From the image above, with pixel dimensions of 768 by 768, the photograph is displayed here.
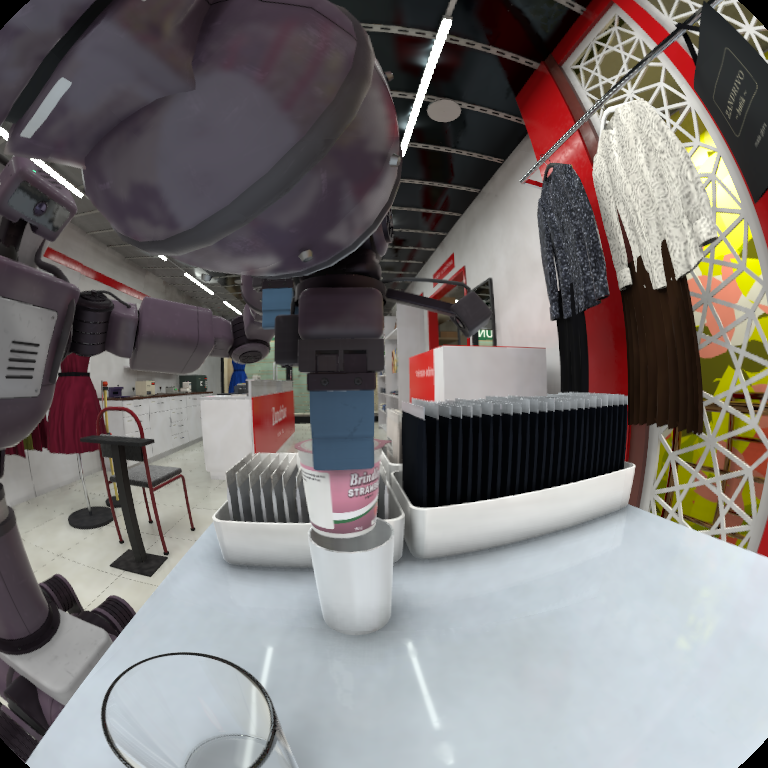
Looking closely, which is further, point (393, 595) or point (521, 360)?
point (521, 360)

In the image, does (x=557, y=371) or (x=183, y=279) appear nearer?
(x=557, y=371)

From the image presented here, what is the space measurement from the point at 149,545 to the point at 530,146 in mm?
3627

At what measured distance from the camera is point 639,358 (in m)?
0.694

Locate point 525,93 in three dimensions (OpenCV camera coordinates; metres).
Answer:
(0.798, -1.638, 1.104)

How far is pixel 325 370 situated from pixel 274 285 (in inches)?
9.51

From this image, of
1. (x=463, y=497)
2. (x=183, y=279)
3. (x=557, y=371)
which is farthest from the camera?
(x=183, y=279)

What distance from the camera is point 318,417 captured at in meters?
0.185

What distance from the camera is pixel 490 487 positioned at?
0.374m

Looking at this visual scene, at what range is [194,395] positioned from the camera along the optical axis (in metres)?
4.790

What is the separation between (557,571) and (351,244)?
382mm

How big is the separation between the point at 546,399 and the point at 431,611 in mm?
311

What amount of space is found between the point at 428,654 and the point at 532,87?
7.092 ft

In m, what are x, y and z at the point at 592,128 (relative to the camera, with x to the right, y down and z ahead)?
(0.876, -1.074, 0.800)

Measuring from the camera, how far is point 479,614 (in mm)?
233

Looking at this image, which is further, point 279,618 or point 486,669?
point 279,618

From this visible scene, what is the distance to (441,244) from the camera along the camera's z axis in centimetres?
352.1

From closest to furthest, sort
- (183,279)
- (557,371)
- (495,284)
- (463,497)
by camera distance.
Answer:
(463,497)
(557,371)
(495,284)
(183,279)

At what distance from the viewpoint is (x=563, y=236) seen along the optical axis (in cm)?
91.5

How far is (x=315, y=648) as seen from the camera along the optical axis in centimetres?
19.4

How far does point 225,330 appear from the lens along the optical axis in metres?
0.618

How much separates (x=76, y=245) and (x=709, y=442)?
195.17 inches

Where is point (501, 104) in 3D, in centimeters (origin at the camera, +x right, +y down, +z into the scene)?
(71.7, -170.5, 128.7)
